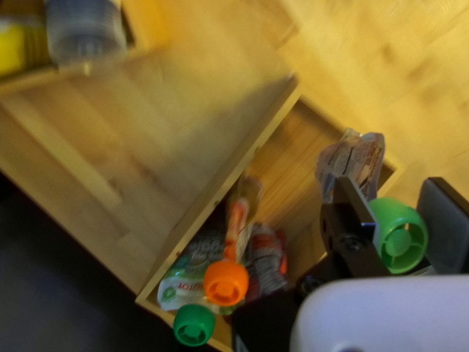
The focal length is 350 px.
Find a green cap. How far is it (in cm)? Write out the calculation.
Pixel: (194, 321)
Edges: (174, 320), (212, 331)
Apparent size = √((212 − 174)² + (331 − 320)²) = 40 px
Actual size ≈ 3.1 cm
Depth = focal length × actual size ÷ apparent size = 350 × 3.1 ÷ 40 = 27.1 cm
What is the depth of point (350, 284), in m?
0.081
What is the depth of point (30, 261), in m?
0.559
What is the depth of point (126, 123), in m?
0.383
